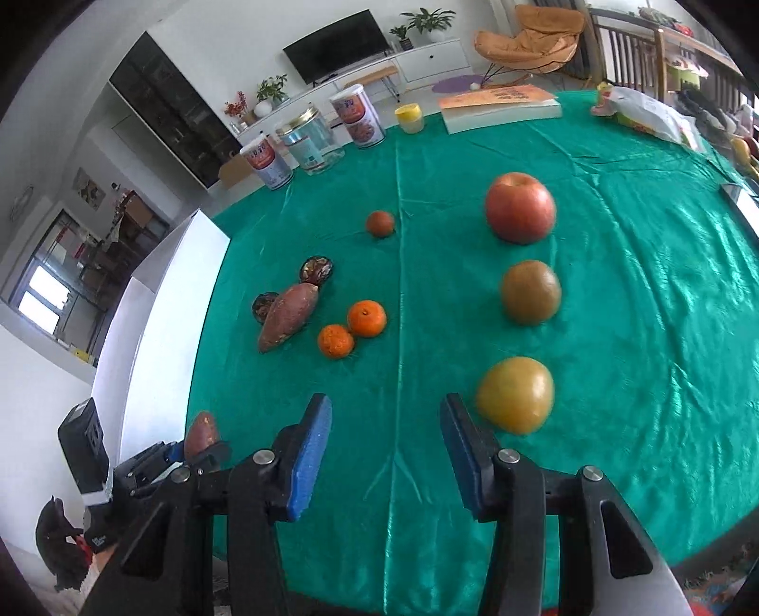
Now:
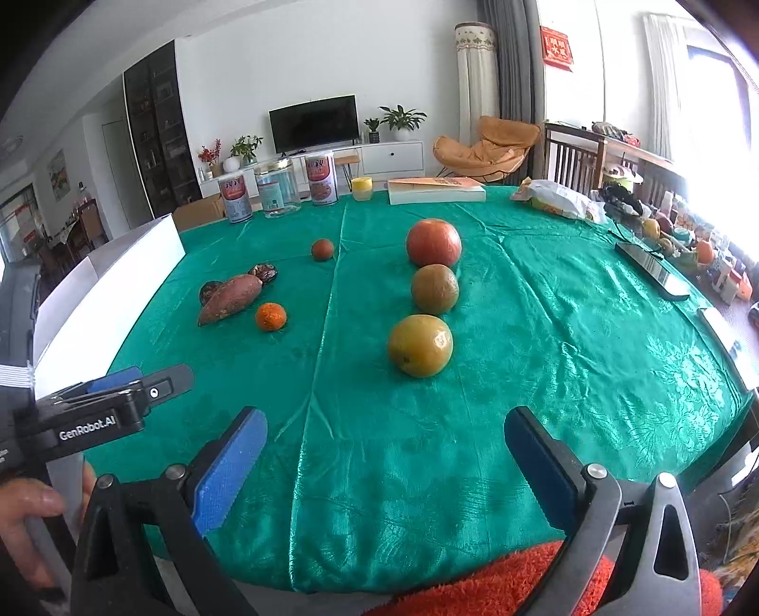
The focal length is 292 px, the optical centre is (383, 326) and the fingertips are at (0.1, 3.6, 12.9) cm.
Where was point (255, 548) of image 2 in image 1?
[357, 591]
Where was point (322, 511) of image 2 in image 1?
[411, 568]
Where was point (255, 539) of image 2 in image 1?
[355, 585]
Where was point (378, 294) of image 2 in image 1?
[459, 289]
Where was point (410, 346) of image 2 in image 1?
[506, 408]
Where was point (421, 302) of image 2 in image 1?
[514, 316]
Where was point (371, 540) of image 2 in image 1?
[452, 594]
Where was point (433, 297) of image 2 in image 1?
[529, 312]
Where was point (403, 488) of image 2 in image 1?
[485, 550]
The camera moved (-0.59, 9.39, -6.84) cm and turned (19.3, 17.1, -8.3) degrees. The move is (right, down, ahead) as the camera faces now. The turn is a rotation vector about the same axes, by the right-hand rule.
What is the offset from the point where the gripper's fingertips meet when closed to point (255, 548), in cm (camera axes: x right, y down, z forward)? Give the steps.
Match in image 1: (357, 591)
Lens distortion: too large to triangulate
Depth by eye ~ 13.1 cm
Right of the camera ~ -8.0 cm
Down from the camera ~ 13.9 cm
Offset = (right, down, depth) - fingertips = (-8.0, 13.9, 13.1) - (0.1, 3.6, 12.9) = (-8.1, 10.3, 0.2) cm
If I closed now, would that point be between the fingertips? no
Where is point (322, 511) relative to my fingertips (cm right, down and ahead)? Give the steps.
Match in image 1: (411, 568)
Lens distortion: too large to triangulate
Depth by eye ~ 15.3 cm
Right of the camera ~ -3.8 cm
Down from the camera ~ 11.5 cm
Offset = (right, down, depth) - fingertips = (-3.8, 11.5, 15.3) - (0.1, 3.6, 12.9) = (-3.9, 7.9, 2.4) cm
If I closed now, would that point be between the fingertips? no
